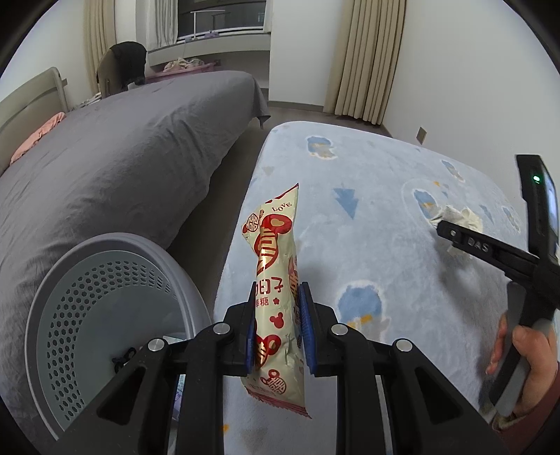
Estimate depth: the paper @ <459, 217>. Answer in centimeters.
I'd estimate 17.9 centimeters.
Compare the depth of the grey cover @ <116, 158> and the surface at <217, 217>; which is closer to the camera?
It's the grey cover @ <116, 158>.
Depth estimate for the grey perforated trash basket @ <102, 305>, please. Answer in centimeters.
Somewhere near 21.9 centimeters.
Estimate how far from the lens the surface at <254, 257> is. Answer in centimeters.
Maybe 20.0 centimeters.
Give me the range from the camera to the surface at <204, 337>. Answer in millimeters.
It's 70 millimeters away.
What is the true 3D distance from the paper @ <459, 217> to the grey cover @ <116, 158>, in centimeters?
It's about 54.9 centimeters.
